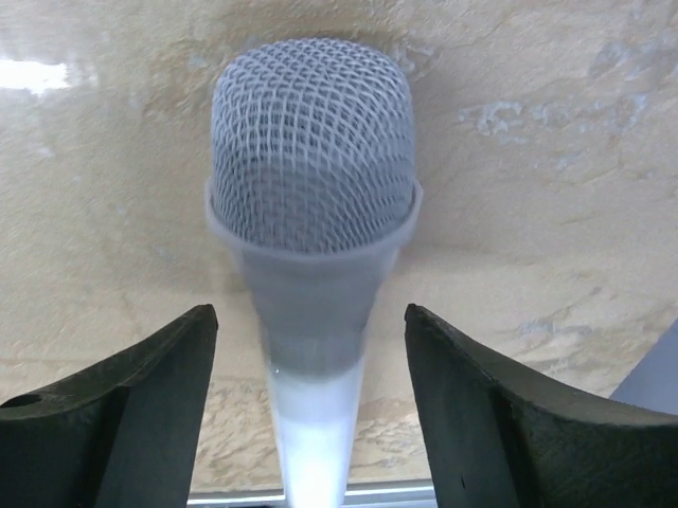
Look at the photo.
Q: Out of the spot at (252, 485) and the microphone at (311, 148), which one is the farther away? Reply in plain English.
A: The farther one is the spot at (252, 485).
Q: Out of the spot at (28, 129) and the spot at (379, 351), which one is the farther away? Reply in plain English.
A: The farther one is the spot at (379, 351).
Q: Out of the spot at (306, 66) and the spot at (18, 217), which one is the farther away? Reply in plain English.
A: The farther one is the spot at (18, 217).
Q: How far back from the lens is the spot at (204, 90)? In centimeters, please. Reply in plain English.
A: I'd estimate 11.6 centimeters.
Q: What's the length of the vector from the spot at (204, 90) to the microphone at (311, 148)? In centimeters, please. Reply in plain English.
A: Close to 3.4 centimeters.
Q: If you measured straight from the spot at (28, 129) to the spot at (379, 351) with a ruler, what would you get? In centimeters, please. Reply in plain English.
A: Somewhere around 14.6 centimeters.
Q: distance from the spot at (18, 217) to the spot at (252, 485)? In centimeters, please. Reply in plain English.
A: Just about 19.5 centimeters.
